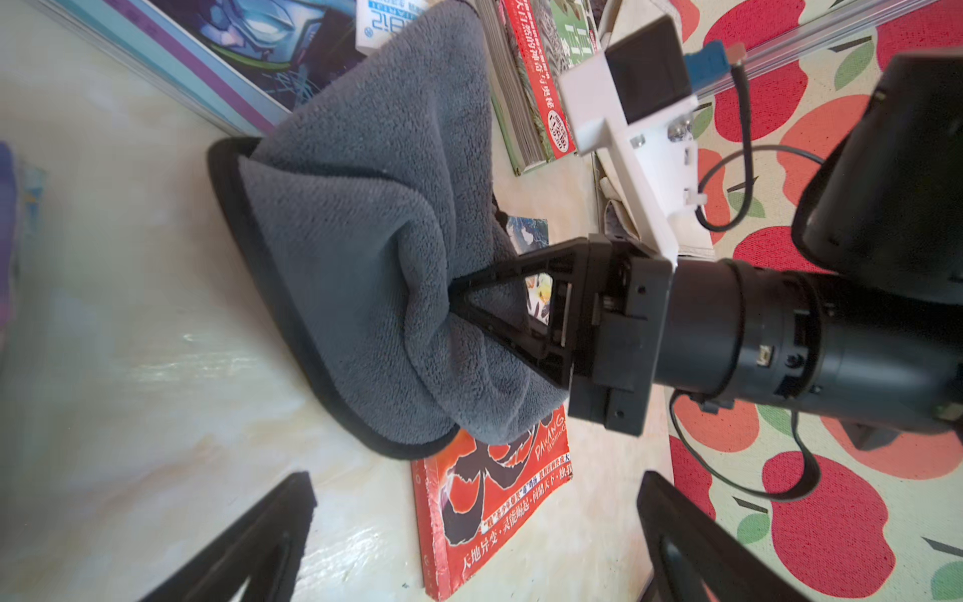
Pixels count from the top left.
### Could you estimate how far the cloth @ x=364, y=236 is from the fingertips of the gripper? Answer in centimetres. A rough figure will do. Write numbers in words.
Nine centimetres

